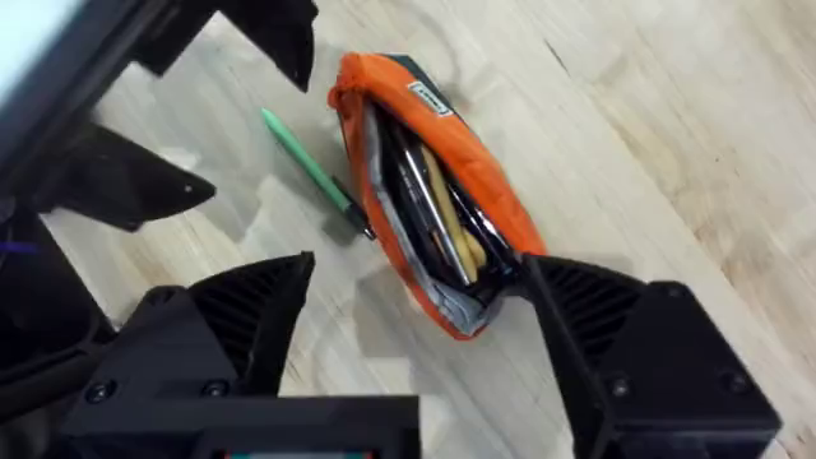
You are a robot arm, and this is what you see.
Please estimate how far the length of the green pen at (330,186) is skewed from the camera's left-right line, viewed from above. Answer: 47 deg
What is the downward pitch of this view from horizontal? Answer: 85 deg
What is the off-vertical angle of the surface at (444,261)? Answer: 68 deg
